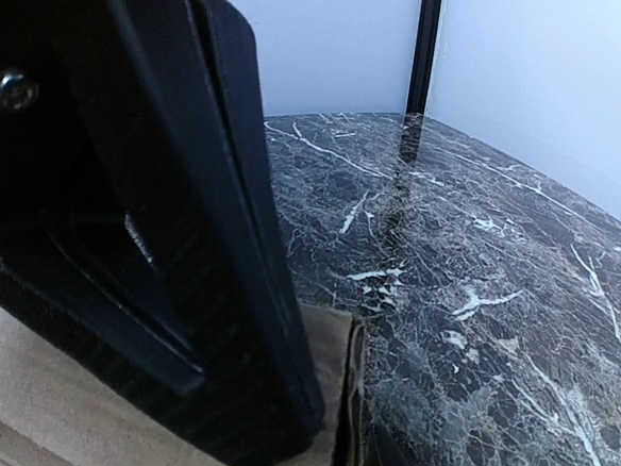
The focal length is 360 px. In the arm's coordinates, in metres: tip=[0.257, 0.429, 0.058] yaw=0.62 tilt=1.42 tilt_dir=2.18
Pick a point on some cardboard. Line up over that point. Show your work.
Cardboard: pixel (79, 449)
Going straight down, the gripper lands at: (331, 441)
Gap right in the picture ~ -0.048 m
Gap up in the picture ~ -0.029 m
Picture right, in the arm's axes = (cos(yaw), sin(yaw)) = (cos(0.62), sin(0.62)) = (0.814, 0.581)
Picture up, in the arm's axes = (-sin(yaw), cos(yaw)) = (-0.581, 0.814)
Move = gap right * picture right + gap up * picture up = -0.048 * (0.814, 0.581) + (-0.029) * (-0.581, 0.814) = (-0.022, -0.051) m
Goal = tip + move = (0.257, 0.429) + (-0.022, -0.051) = (0.235, 0.378) m
Length of the move = sqrt((-0.022)**2 + (-0.051)**2) = 0.056 m
Lined up already (within 0.02 m)? 0.056 >= 0.02, so no
